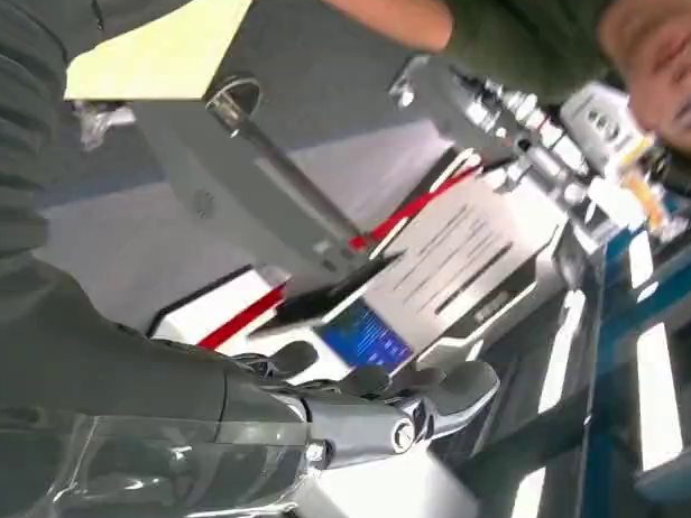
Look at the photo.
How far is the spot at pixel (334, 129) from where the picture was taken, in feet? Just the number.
11
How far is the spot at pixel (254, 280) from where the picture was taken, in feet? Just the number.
13
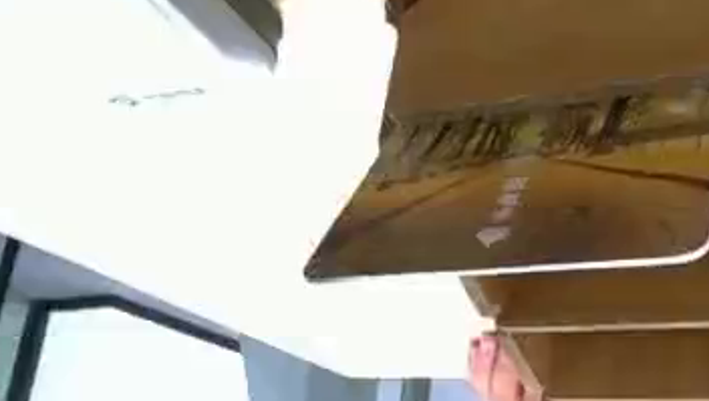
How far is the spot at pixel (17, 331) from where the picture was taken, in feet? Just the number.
12
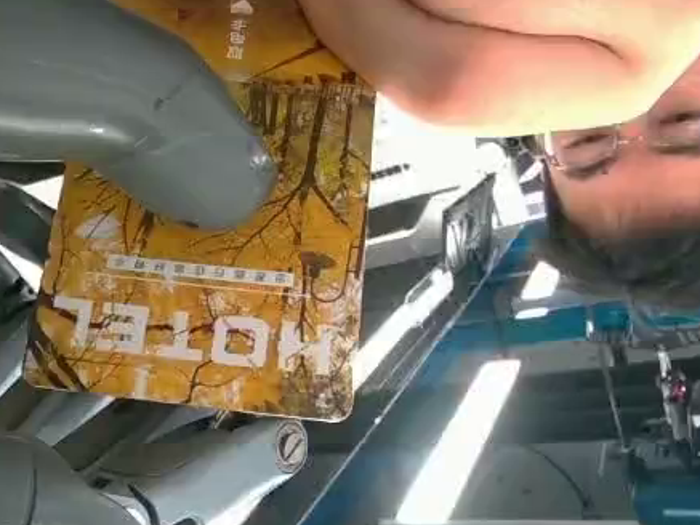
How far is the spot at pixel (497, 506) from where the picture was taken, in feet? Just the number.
10
